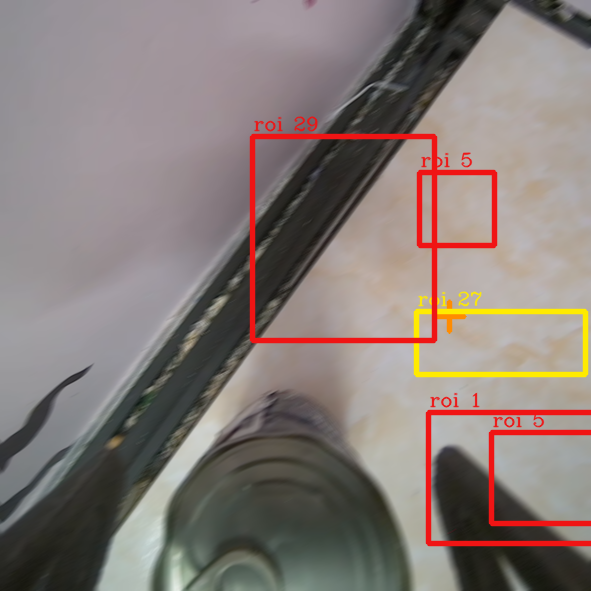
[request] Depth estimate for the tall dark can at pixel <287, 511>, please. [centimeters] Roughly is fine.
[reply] 10
